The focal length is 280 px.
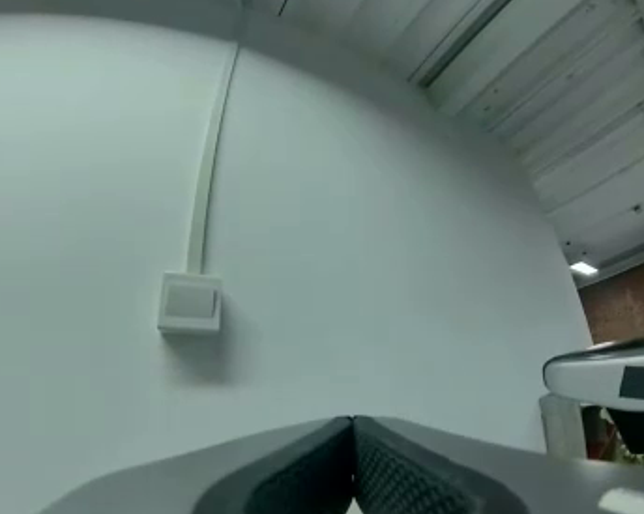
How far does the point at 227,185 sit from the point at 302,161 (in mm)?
190

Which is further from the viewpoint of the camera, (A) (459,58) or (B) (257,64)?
(A) (459,58)

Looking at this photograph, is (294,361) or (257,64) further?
(257,64)

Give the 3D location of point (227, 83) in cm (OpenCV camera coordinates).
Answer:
(-23.9, -43.0, 64.4)

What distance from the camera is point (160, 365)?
0.361 meters

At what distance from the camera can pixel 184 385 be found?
362mm

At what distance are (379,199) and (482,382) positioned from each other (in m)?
0.541

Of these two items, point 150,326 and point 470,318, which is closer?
point 150,326

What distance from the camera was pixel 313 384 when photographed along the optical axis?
0.440 meters

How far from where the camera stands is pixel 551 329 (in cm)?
87.0

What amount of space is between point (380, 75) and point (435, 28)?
0.514 metres

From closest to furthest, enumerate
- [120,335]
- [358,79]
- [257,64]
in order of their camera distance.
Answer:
[120,335], [257,64], [358,79]

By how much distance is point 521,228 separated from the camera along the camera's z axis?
106.0 centimetres

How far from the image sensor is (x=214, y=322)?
0.382m

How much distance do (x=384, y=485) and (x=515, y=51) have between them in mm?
1752

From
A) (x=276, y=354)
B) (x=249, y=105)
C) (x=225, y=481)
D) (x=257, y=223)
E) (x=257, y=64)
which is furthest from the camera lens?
(x=257, y=64)

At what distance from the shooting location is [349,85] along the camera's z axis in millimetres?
892

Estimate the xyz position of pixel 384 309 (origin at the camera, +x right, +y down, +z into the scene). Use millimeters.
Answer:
(128, 108, 562)

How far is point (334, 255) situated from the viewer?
22.26 inches

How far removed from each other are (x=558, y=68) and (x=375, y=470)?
2.227 meters

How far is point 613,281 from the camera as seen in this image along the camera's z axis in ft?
11.381

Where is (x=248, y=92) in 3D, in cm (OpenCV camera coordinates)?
(-18.9, -41.0, 66.0)

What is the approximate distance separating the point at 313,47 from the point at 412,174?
0.598 m
